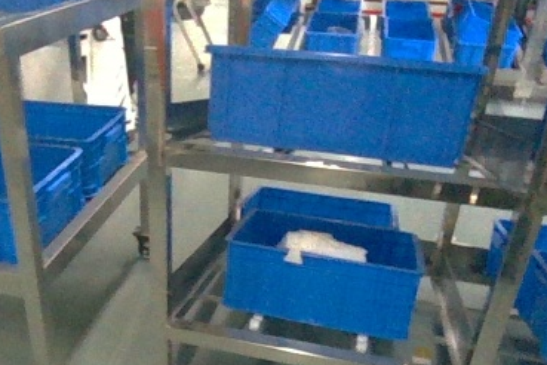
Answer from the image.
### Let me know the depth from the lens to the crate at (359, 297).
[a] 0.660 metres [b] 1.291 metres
b

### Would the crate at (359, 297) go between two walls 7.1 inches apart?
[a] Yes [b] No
b

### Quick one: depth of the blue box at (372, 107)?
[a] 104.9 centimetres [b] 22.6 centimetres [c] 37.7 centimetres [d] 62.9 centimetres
a

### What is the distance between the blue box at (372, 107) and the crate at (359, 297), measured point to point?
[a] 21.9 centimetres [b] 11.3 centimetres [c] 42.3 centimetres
c

